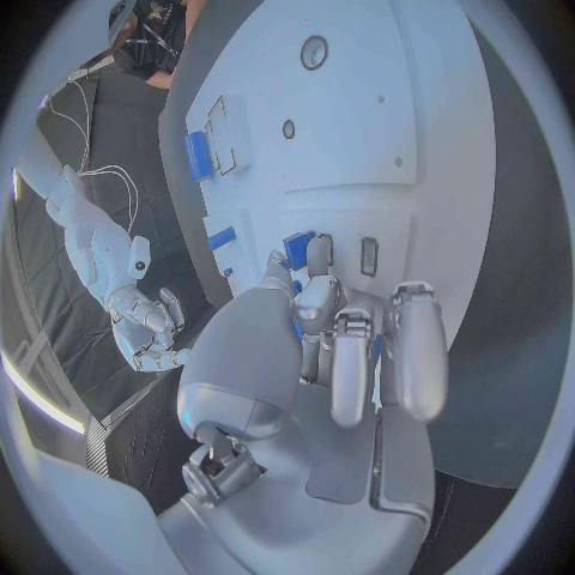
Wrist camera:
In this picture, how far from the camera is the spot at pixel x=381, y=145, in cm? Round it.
7 centimeters
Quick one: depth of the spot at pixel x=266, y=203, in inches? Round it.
6 inches
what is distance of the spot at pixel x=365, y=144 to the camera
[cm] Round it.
8 centimeters
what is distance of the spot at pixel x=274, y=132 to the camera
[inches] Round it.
4 inches
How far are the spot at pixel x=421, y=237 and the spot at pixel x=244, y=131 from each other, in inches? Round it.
7 inches
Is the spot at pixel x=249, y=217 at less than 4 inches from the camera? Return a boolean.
false
